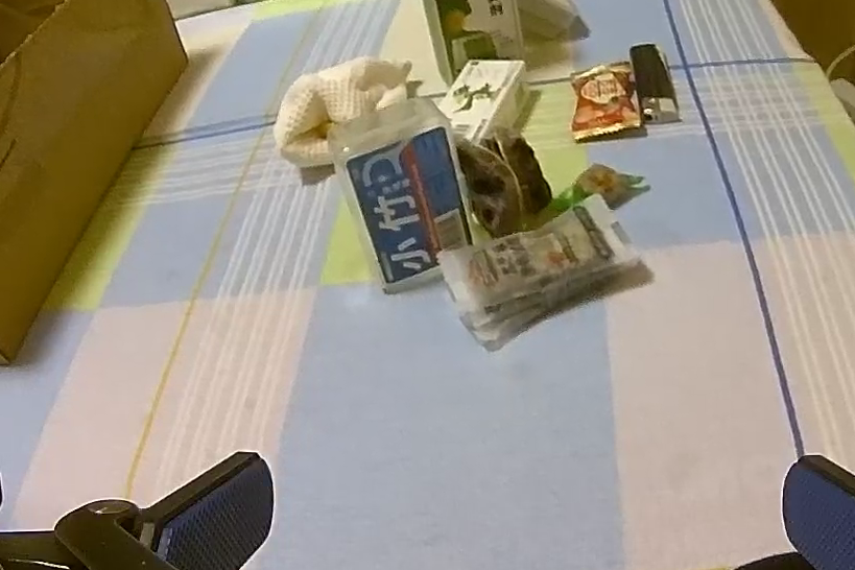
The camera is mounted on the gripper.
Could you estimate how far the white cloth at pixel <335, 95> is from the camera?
About 0.459 m
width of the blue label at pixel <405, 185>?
About 0.048 m
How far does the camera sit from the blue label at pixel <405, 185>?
About 0.361 m
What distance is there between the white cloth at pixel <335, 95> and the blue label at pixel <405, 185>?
About 0.133 m
